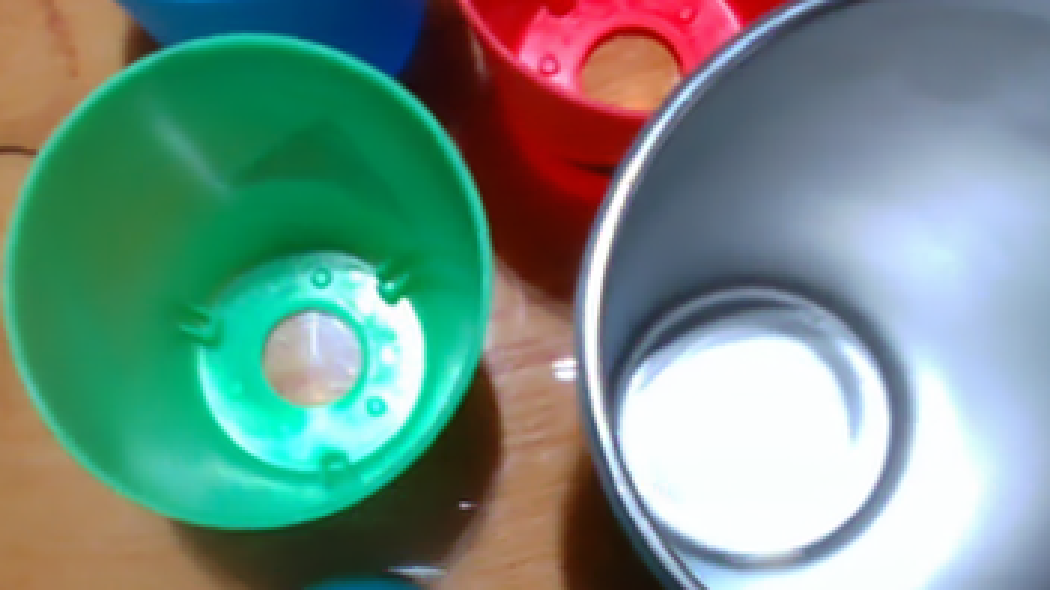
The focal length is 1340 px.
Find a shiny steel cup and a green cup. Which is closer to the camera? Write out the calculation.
Shiny steel cup: at (938, 287), depth ~ 25.5 cm
Green cup: at (249, 260), depth ~ 29.4 cm
Depths: 25.5 < 29.4
Answer: shiny steel cup
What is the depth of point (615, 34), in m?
0.298
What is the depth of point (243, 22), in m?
0.221
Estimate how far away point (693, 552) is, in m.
0.289
